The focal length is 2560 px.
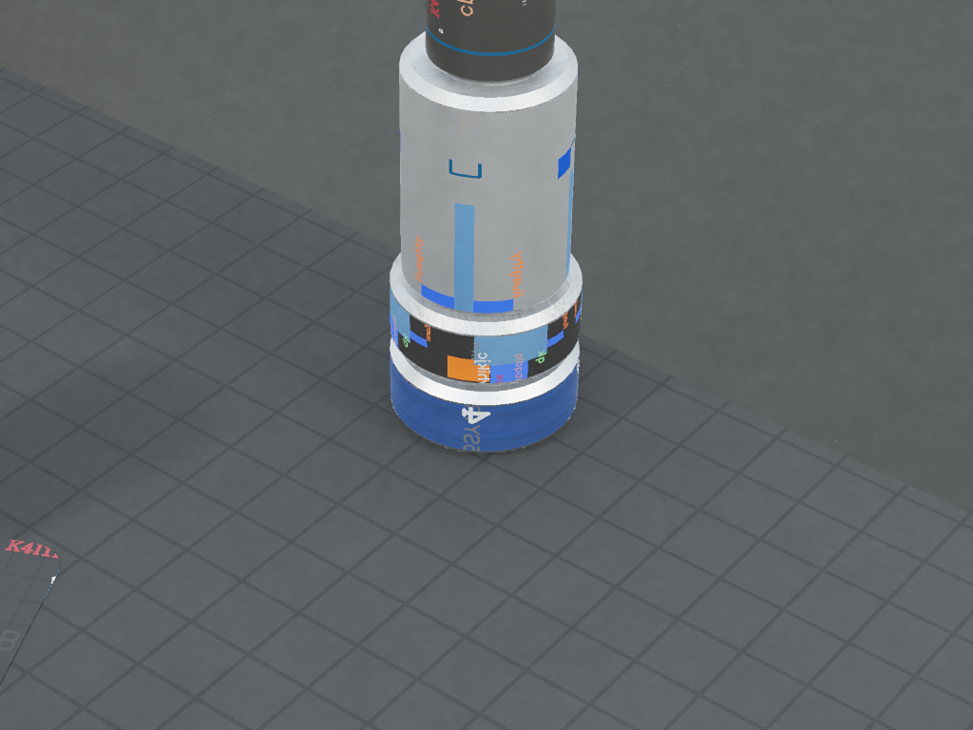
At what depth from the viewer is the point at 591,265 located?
2.67 metres

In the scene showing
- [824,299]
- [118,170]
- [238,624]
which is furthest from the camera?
[824,299]

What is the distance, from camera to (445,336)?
110.1cm

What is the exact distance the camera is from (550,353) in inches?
43.91

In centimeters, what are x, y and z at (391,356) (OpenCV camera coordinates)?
(-4.3, -0.4, 114.3)

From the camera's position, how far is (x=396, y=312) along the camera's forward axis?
3.676 ft

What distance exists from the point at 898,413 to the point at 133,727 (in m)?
1.57

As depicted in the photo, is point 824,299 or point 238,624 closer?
point 238,624

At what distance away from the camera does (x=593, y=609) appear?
105.8 cm

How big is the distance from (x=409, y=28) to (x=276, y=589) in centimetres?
204.1

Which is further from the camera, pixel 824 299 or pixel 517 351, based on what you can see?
pixel 824 299

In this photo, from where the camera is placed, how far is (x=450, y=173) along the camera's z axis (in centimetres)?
105.4

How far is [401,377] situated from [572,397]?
78 mm

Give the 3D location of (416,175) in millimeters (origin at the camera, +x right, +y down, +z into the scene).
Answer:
(-29, -79, 1068)

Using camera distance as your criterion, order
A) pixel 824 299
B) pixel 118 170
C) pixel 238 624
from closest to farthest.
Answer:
pixel 238 624
pixel 118 170
pixel 824 299

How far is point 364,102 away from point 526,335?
1841mm

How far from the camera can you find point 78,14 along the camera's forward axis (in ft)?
10.04

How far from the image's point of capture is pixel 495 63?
102.8 centimetres

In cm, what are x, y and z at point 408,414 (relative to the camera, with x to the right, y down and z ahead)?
(-3.5, 2.2, 113.9)

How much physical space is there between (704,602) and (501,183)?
0.632ft

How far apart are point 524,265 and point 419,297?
0.05 m

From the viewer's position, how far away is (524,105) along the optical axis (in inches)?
40.72
